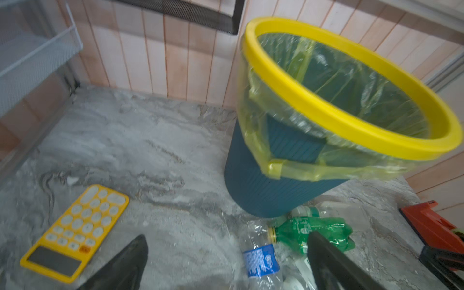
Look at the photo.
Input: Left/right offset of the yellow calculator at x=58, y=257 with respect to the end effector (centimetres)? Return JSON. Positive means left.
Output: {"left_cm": 26.6}
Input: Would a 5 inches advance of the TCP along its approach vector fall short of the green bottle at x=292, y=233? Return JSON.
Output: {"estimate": true}
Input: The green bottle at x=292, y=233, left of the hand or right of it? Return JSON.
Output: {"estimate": "right"}
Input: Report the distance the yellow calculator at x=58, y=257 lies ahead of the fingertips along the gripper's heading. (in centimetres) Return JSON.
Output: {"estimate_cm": 10.0}
